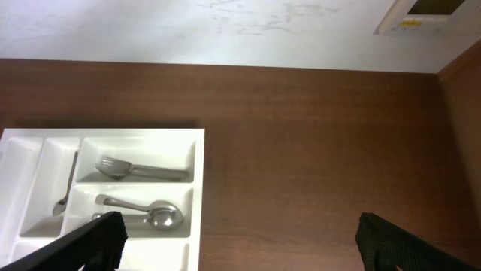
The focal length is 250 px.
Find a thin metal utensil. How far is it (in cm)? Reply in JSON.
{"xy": [117, 168], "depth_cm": 53.2}
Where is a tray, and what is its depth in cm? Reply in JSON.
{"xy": [39, 150], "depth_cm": 55.5}
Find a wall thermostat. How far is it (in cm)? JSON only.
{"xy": [425, 17], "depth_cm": 46.5}
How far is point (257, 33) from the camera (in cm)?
54.0
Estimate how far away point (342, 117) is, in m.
0.595
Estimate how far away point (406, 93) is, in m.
0.621
